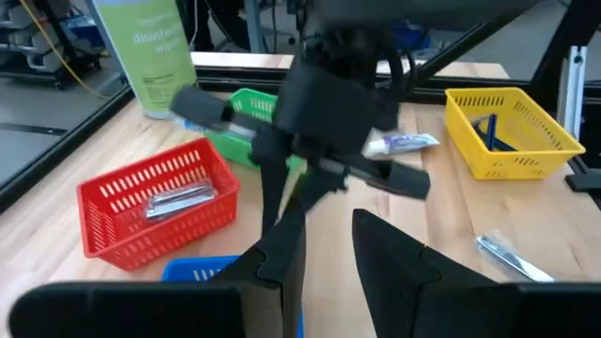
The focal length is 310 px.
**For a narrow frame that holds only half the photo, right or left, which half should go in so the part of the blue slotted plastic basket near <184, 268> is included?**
left

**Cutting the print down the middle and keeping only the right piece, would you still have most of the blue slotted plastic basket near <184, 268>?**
no

